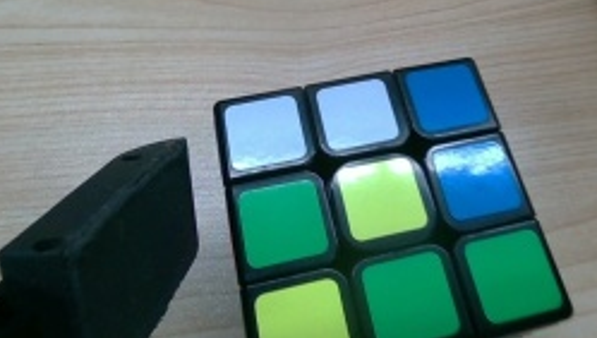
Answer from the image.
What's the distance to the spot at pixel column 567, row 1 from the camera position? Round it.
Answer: 18 cm
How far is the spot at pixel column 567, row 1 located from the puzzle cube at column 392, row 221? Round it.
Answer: 14 cm
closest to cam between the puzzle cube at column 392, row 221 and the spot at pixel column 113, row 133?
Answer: the puzzle cube at column 392, row 221
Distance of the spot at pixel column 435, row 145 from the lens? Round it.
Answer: 10 cm
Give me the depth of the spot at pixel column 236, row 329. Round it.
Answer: 14 cm
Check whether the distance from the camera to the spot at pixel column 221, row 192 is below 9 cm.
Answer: no
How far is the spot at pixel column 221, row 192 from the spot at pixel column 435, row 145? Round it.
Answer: 8 cm
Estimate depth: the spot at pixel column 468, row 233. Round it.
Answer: 9 cm
